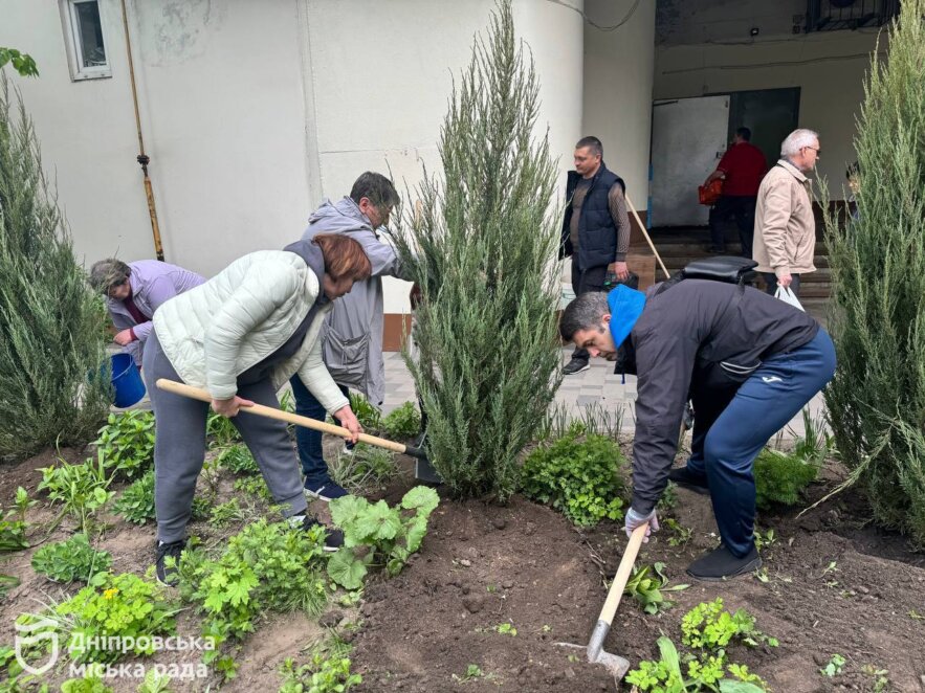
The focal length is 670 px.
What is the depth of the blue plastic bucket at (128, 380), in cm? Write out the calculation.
Edge pixels: (124, 352), (129, 407)
True span ≈ 39.8 cm
Span in the image = √((129 − 124)² + (407 − 352)²) = 55 px
Distance from the camera = focal length × true span ÷ span in the image = 670 × 39.8 ÷ 55 = 484.8 cm
